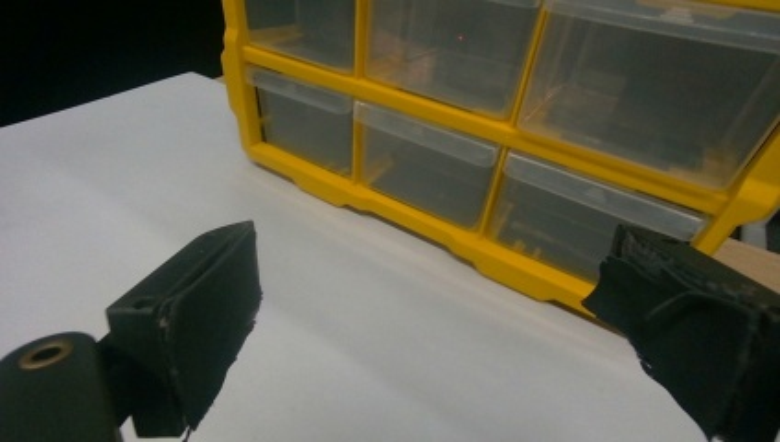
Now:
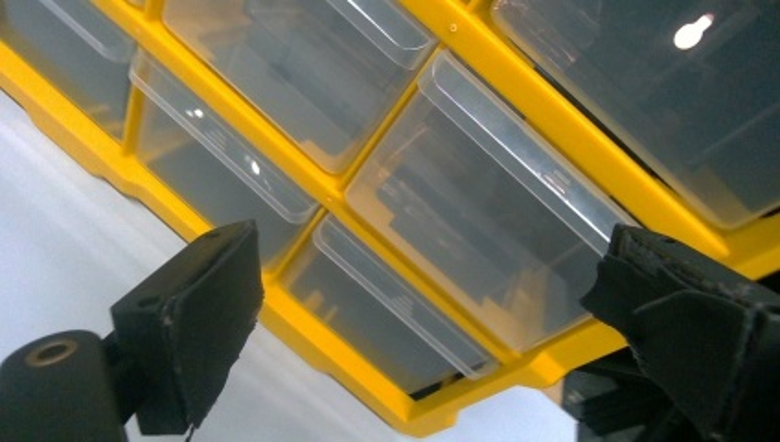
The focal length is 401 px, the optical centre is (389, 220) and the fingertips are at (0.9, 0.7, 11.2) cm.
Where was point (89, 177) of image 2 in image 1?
[336, 208]
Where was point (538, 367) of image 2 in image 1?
[748, 195]
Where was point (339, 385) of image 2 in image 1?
[563, 310]
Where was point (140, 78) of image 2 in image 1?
[360, 117]
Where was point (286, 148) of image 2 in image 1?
[464, 115]
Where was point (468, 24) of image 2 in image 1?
out of view
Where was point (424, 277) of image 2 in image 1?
[605, 163]
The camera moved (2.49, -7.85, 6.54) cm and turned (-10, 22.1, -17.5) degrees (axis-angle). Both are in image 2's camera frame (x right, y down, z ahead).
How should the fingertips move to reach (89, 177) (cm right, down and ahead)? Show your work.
Same point in image 1: (336, 208)
Lens distortion: small
Without the rotation = (336, 208) rotated by (10, -22.1, 17.5) degrees = (179, 86)
Shift in y = 86 - 177 = -91 px
Pixels from centre = 86 - 220 = -134 px
Depth = (focal length * move down - pixels from centre * move ahead) / shift = (401 * (-7.85) - (-134) * 6.54) / (-91) = (-3147.85 - (-876.36)) / (-91) = -2271.49 / (-91) = 25.0 cm
Right of the camera ≈ -18.9 cm
Down from the camera ≈ -2.7 cm
From the fingertips = (right, down, depth) - fingertips = (-18.9, -2.7, 25.0) - (0.9, 0.7, 11.2) = (-19.8, -3.4, 13.8) cm
Between the fingers? no
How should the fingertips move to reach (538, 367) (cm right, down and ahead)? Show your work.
Same point in image 1: (748, 195)
Lens distortion: small
Without the rotation = (748, 195) rotated by (10, -22.1, 17.5) degrees = (538, 204)
Shift in y = 204 - 367 = -163 px
Pixels from centre = 204 - 220 = -16 px
Depth = (focal length * move down - pixels from centre * move ahead) / shift = (401 * (-7.85) - (-16) * 6.54) / (-163) = (-3147.85 - (-104.64)) / (-163) = -3043.21 / (-163) = 18.7 cm
Right of the camera = (x - centre x) * depth / focal length = (538 - 389) * 18.7 / 401 = 6.9 cm
Down from the camera = (y - centre y) * depth / focal length = (367 - 220) * 18.7 / 401 = 6.9 cm
From the fingertips = (right, down, depth) - fingertips = (6.9, 6.9, 18.7) - (0.9, 0.7, 11.2) = (6.0, 6.2, 7.5) cm
Between the fingers? no
